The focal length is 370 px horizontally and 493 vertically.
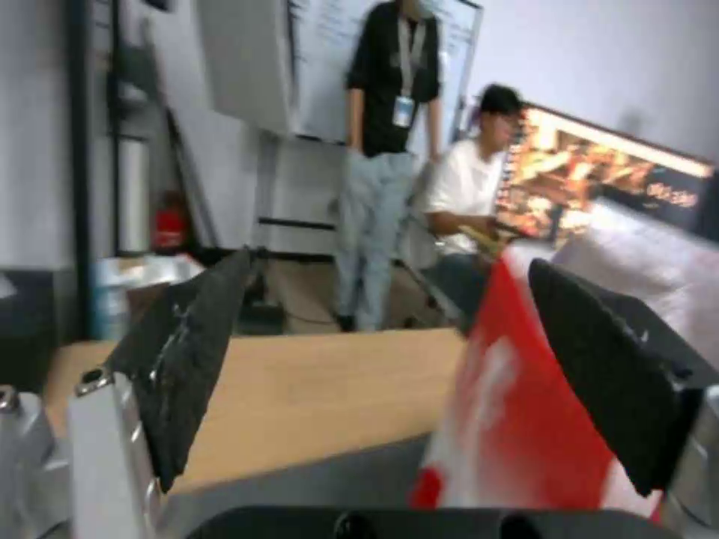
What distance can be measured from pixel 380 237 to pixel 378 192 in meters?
0.208

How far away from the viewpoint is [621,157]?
4.254ft

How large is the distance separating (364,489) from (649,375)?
1.470 feet

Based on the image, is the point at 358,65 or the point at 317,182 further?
the point at 317,182

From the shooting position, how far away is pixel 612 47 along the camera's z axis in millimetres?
3573

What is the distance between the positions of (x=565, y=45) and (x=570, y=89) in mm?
338

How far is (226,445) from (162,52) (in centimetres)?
247.2

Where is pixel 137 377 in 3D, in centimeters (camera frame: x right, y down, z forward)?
(-4.5, 1.7, 7.4)

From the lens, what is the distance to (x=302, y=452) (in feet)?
1.631

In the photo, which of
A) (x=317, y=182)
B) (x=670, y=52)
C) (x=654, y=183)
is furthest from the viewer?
(x=670, y=52)

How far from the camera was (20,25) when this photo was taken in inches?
23.11

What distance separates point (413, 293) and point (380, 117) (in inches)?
54.18

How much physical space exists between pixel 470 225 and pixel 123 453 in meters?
1.836

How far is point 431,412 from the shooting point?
638 mm

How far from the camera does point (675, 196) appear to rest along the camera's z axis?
1.221 meters

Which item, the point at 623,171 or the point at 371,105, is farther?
the point at 371,105

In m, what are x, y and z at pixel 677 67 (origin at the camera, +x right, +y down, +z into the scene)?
(3.432, -1.627, 3.907)

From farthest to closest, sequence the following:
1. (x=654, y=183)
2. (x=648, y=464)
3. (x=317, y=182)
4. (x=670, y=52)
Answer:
(x=670, y=52) → (x=317, y=182) → (x=654, y=183) → (x=648, y=464)

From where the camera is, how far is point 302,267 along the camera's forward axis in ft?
10.167

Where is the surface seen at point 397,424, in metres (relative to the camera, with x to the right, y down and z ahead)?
(0.062, 0.189, 0.591)

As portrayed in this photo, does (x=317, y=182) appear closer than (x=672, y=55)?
Yes

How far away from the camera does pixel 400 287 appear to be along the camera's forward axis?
315.9 cm

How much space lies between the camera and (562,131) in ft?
4.604
